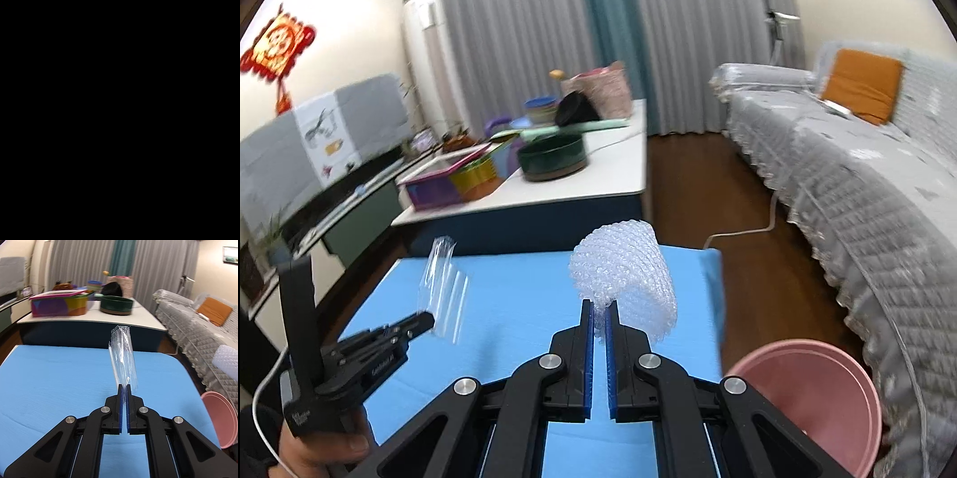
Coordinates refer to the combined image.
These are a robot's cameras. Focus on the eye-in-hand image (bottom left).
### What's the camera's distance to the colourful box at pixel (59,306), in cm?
32.2

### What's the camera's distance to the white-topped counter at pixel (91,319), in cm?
34.6

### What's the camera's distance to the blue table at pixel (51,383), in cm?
24.8

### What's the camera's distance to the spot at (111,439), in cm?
17.2

